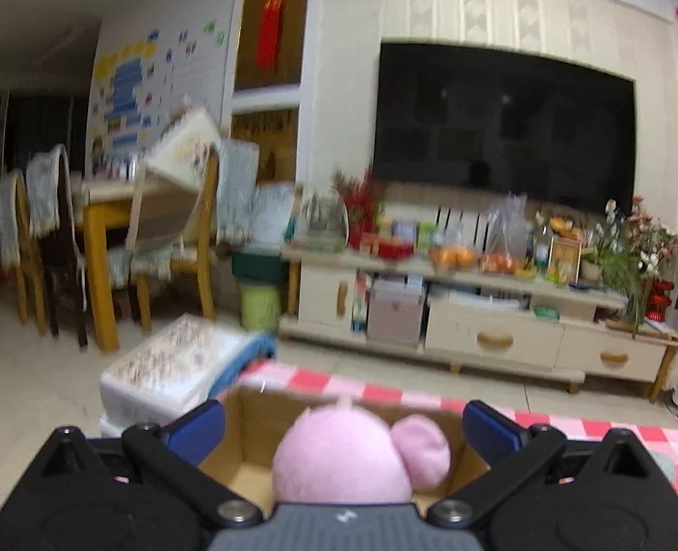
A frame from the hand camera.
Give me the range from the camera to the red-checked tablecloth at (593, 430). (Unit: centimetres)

36.4 centimetres.

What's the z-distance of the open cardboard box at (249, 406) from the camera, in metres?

0.292 metres.

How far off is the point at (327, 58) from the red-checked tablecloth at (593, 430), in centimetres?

170.8 centimetres.

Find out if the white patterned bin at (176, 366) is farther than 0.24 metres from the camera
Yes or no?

Yes.

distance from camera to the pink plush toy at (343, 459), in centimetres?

20.9 centimetres.

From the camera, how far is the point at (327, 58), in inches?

59.0 inches.

